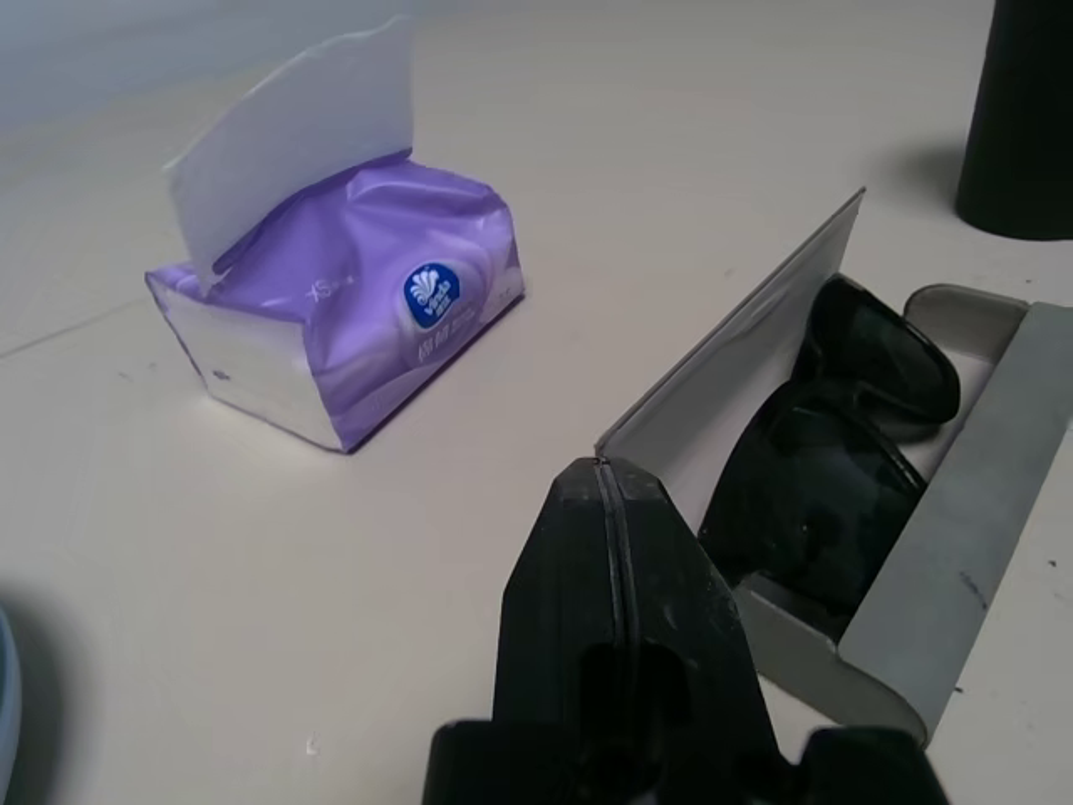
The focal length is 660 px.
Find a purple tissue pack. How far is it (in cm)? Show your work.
Pixel: (347, 264)
Opposite edges: (245, 97), (417, 390)
Size in pixels = √((417 − 245)² + (390 − 97)²) = 340 px
Real size ≈ 11.2 cm
Depth = focal length × real size / size in pixels = 660 × 11.2 / 340 = 21.7 cm
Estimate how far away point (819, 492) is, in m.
0.155
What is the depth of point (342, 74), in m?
0.224
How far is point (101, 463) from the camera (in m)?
0.258
